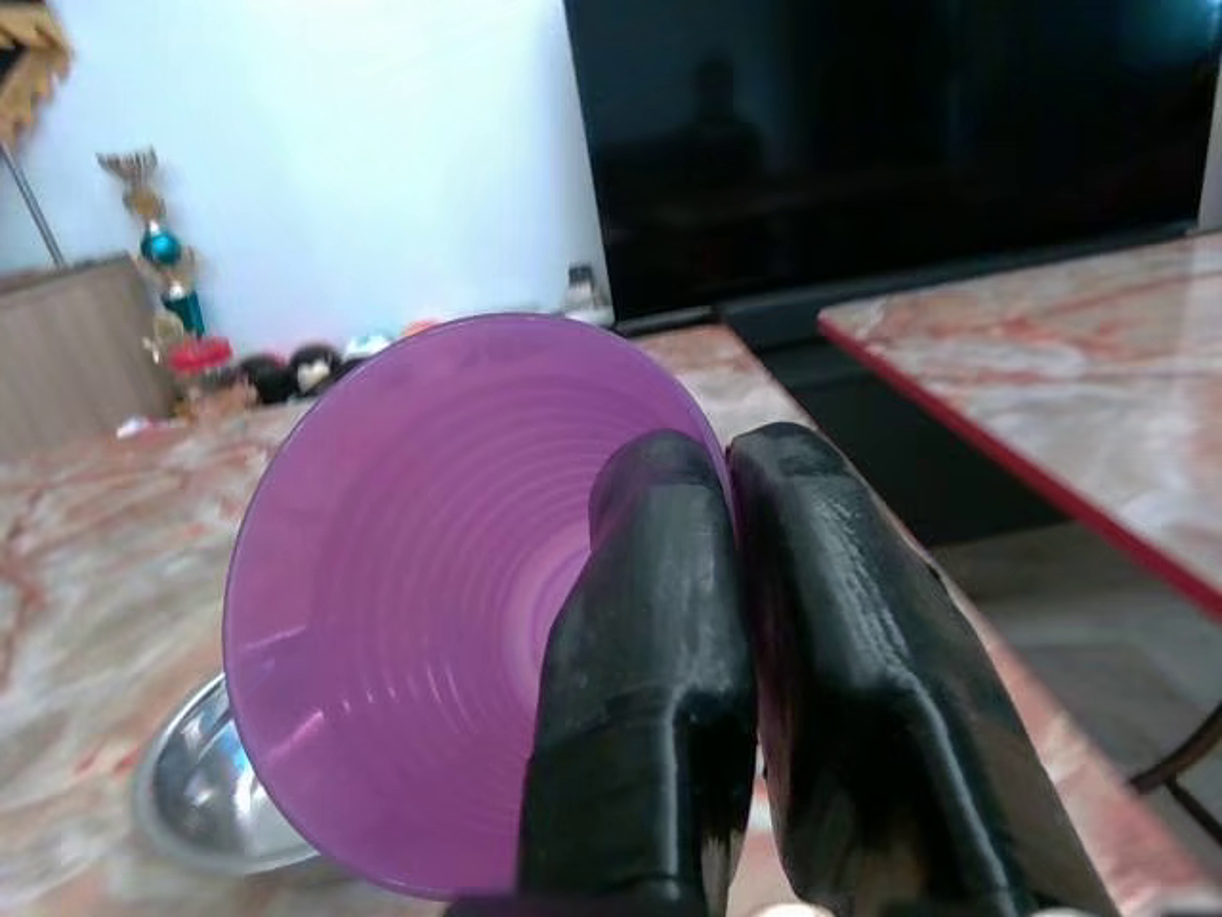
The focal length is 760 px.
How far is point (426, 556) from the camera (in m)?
0.140
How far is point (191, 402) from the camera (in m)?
1.320
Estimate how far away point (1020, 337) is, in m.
0.717
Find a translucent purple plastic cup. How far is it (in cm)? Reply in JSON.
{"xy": [413, 549], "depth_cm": 13.8}
